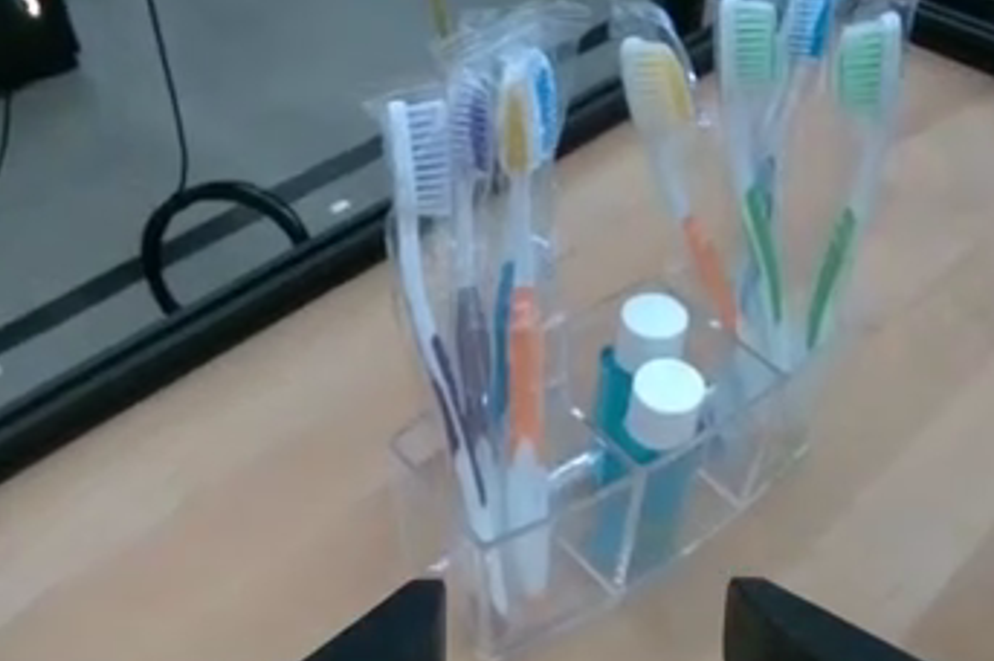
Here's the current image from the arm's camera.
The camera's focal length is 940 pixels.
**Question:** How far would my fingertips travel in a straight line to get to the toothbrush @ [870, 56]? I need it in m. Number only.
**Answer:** 0.232

